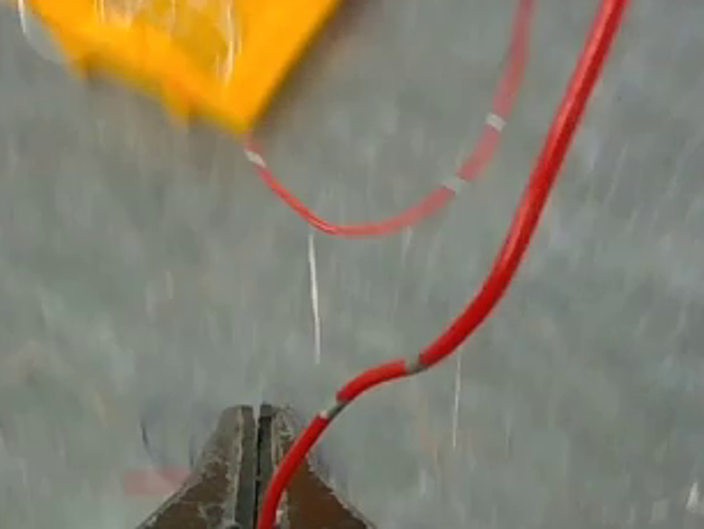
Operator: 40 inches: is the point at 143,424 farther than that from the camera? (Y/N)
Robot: N
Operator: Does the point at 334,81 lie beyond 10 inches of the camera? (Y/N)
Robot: Y
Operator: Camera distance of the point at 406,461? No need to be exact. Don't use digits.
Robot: Eighteen inches
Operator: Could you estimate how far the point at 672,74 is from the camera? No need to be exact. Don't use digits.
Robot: Twenty-one inches
